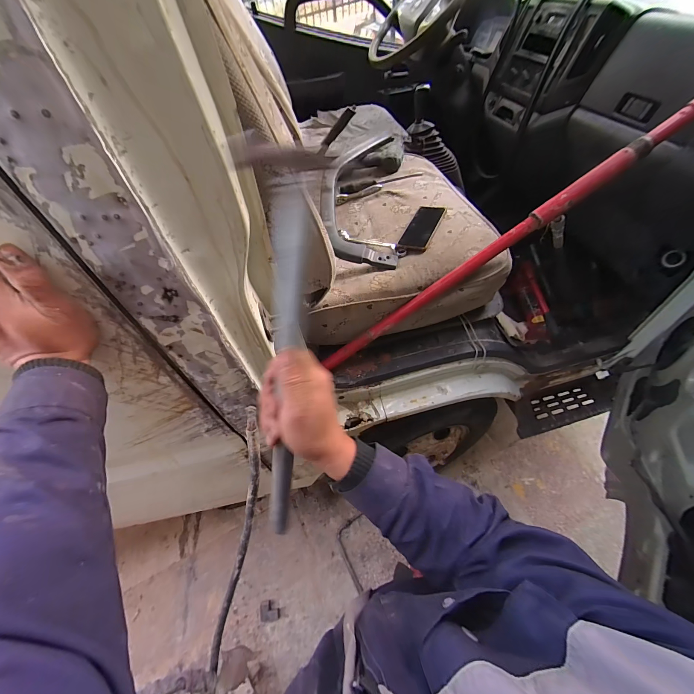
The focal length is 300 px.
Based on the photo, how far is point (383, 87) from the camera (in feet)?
4.816

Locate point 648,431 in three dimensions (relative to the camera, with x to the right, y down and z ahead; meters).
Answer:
(0.636, 0.179, 0.640)

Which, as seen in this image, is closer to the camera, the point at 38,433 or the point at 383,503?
the point at 38,433

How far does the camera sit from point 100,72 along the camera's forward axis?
0.779ft

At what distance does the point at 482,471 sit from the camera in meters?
1.410

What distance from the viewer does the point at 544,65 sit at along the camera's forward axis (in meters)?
0.878

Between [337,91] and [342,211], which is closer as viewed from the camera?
[342,211]

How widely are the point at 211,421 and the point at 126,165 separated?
406mm

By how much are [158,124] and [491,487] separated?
162.8cm

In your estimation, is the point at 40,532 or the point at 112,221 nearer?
the point at 40,532

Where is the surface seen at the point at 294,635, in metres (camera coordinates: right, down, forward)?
(-0.210, 1.148, 1.207)

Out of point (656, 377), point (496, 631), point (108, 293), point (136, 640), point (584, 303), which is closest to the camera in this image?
point (496, 631)

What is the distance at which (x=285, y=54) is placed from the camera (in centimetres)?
137.6

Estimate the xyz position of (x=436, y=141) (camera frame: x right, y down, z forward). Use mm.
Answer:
(317, -729, 1075)

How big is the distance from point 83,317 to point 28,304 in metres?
0.041

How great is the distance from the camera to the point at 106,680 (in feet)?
0.625

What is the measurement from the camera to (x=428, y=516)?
34.3cm

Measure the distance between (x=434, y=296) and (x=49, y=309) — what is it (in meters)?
0.638

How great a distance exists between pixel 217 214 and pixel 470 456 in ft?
5.016

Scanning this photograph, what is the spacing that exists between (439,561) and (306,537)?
124.9cm

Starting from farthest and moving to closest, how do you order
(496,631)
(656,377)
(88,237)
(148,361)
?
1. (656,377)
2. (148,361)
3. (88,237)
4. (496,631)

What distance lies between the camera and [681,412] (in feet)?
1.888

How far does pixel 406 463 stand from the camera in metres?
0.381
